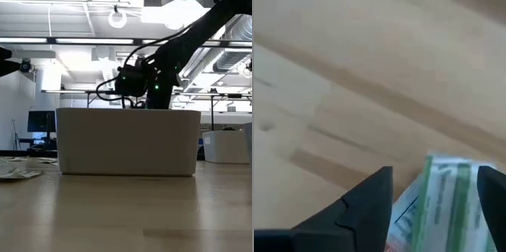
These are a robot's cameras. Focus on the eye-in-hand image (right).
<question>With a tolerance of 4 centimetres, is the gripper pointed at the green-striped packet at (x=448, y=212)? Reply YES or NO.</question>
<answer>YES</answer>
